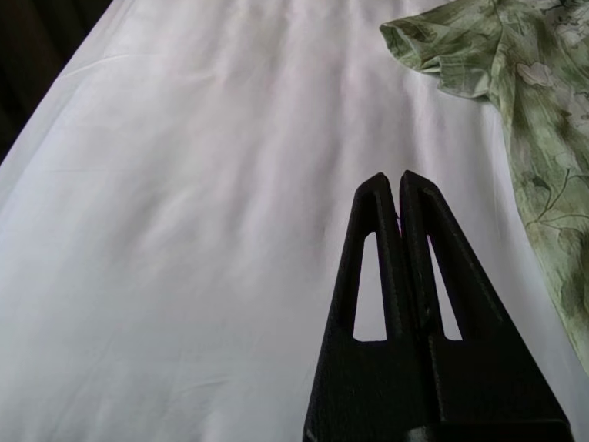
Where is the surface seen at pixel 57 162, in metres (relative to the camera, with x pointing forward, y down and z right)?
(0.374, -0.042, -0.166)

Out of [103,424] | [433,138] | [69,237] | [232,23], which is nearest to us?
[103,424]

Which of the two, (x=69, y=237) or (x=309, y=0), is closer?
(x=69, y=237)

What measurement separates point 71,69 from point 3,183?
0.14m

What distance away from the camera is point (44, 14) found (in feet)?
4.46

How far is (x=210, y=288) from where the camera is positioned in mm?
318

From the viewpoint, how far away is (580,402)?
265 millimetres

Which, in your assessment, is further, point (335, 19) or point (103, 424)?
point (335, 19)

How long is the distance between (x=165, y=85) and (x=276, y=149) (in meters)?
0.12

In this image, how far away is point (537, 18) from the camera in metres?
0.50

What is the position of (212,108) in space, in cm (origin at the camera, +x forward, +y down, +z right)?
(42.4, -9.3, -6.7)

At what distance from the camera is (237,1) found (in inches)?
22.10

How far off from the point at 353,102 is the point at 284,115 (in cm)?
6.5

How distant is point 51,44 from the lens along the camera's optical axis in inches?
50.32

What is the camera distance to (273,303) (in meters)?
0.32

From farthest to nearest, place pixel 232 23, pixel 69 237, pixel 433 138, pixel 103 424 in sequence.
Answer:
pixel 232 23, pixel 433 138, pixel 69 237, pixel 103 424

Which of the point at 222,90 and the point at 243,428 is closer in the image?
the point at 243,428

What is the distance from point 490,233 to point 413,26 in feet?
0.81

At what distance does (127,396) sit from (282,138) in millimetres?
221

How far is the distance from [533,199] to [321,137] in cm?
17.2

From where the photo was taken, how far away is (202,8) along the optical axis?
0.54 metres

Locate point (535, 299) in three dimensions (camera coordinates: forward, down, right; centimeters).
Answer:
(30.4, 5.0, 15.3)

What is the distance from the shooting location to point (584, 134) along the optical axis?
15.24 inches
